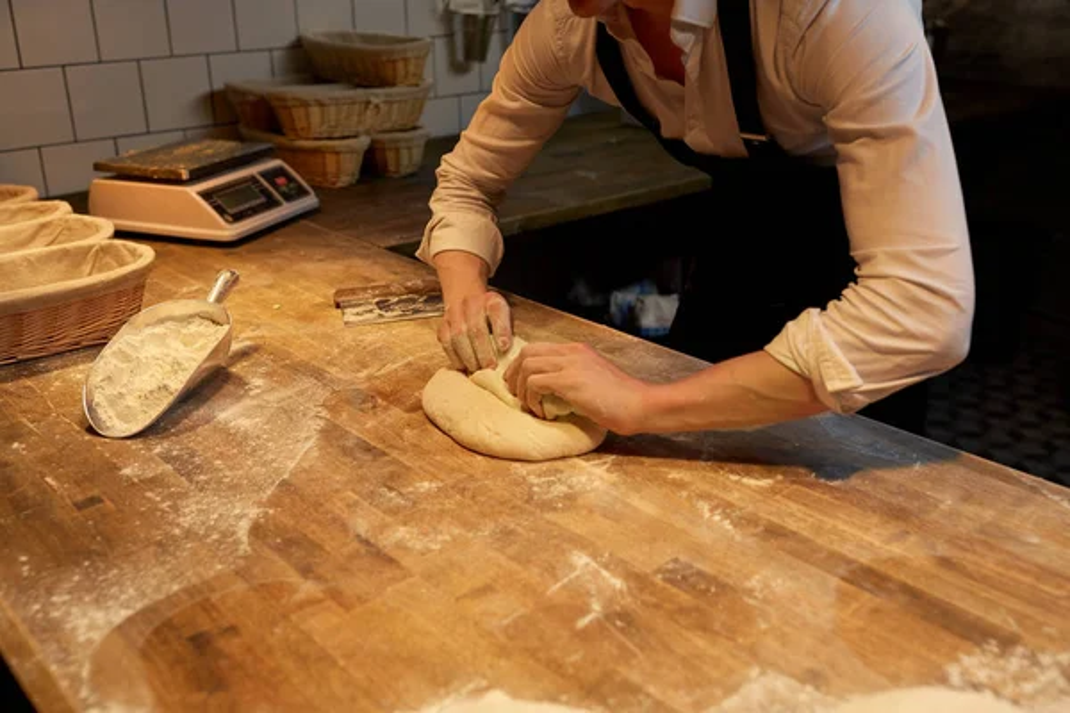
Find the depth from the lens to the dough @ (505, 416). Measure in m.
1.81 m or so.
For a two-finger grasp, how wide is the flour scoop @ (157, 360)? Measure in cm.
Something like 11 cm.
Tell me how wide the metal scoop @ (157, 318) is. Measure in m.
It's about 0.12 m across.
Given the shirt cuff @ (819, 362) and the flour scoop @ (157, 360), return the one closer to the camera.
It looks like the shirt cuff is nearer.
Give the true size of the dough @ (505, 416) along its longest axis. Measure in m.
around 0.21 m
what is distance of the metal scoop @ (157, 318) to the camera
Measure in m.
Maybe 2.00 m.
